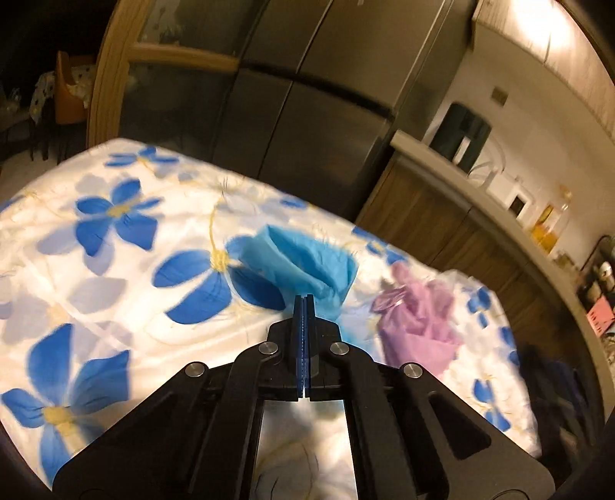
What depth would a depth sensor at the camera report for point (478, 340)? Its depth is about 25.8 centimetres.
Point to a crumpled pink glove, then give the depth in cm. (417, 319), 16.7 centimetres
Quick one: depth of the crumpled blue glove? It's roughly 14.4 centimetres from the lens.
